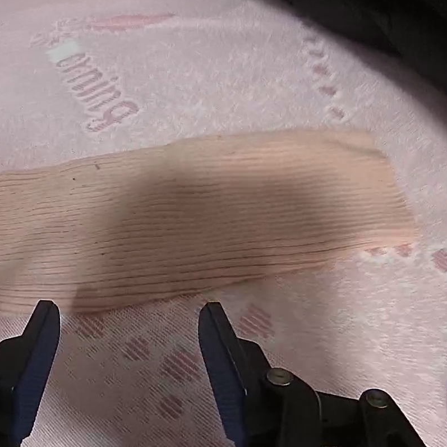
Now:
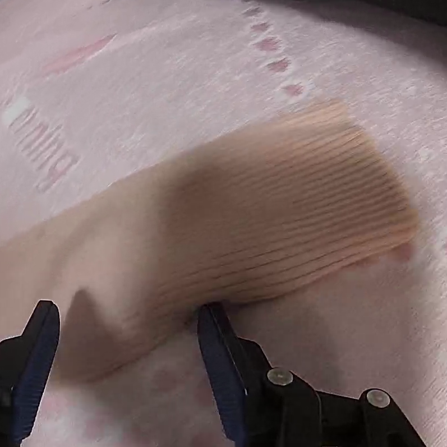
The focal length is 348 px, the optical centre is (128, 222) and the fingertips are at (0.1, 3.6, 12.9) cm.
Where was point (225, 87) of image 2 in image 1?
[281, 93]
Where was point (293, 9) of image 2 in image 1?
[345, 48]
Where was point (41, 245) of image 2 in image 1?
[85, 182]
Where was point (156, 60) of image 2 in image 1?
[218, 50]
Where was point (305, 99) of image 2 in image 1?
[345, 123]
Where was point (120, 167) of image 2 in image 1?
[182, 128]
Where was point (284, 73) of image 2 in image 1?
[331, 97]
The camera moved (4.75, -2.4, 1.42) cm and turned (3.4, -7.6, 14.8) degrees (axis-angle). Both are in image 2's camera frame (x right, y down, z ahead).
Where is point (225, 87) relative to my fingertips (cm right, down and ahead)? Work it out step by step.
Match in image 1: (281, 93)
Lens distortion: too large to triangulate
Estimated depth ~ 17.4 cm
Right of the camera ~ 5.3 cm
Down from the camera ~ -7.4 cm
Offset = (right, down, depth) - fingertips = (5.3, -7.4, 17.4) - (0.1, 3.6, 12.9) = (5.2, -11.0, 4.5) cm
Between the fingers? no
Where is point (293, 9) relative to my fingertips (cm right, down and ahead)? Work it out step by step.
Match in image 1: (345, 48)
Lens distortion: too large to triangulate
Estimated depth ~ 18.0 cm
Right of the camera ~ 11.0 cm
Down from the camera ~ -14.2 cm
Offset = (right, down, depth) - fingertips = (11.0, -14.2, 18.0) - (0.1, 3.6, 12.9) = (10.9, -17.8, 5.1) cm
Between the fingers? no
